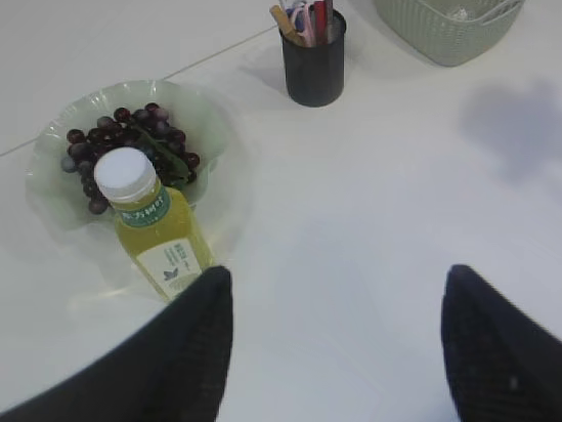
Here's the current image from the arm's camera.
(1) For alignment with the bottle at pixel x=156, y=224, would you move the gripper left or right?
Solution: left
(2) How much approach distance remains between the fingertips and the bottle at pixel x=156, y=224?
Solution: 26.9 centimeters
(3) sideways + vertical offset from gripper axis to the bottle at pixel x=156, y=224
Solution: 14.6 centimeters to the left; 12.0 centimeters down
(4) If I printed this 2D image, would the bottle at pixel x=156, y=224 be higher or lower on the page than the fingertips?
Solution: higher
